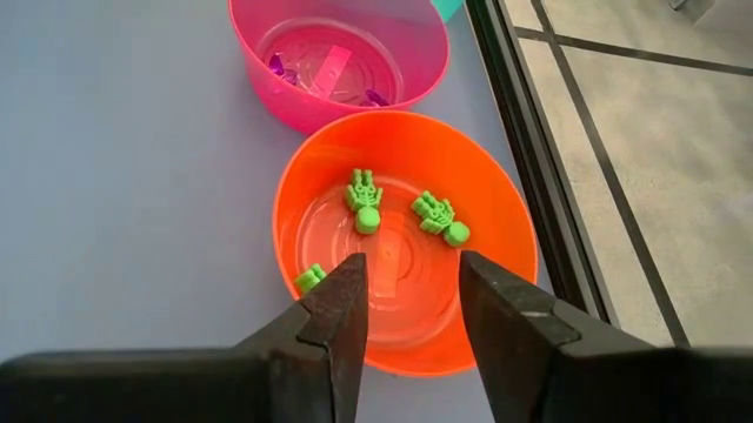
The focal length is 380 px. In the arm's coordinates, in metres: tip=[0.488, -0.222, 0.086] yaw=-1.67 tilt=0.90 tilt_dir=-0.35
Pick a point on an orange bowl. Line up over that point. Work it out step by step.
Orange bowl: pixel (494, 235)
Spot straight below the gripper: (343, 330)
Error right in the picture ≈ 0.070 m
Error up in the picture ≈ 0.046 m
Picture right, in the arm's axes = (cos(yaw), sin(yaw)) = (cos(-1.67), sin(-1.67)) = (-0.099, -0.995)
Picture up, in the arm's axes = (-sin(yaw), cos(yaw)) = (0.995, -0.099)
Move = error right × picture right + error up × picture up = 0.070 × (-0.099, -0.995) + 0.046 × (0.995, -0.099) = (0.039, -0.074) m
New position = tip + move = (0.488, -0.222) + (0.039, -0.074) = (0.527, -0.296) m
Length of the move = √(0.039² + (-0.074)²) = 0.084 m
Lined up before the move (within 0.02 m)? 0.084 ≥ 0.02, so no
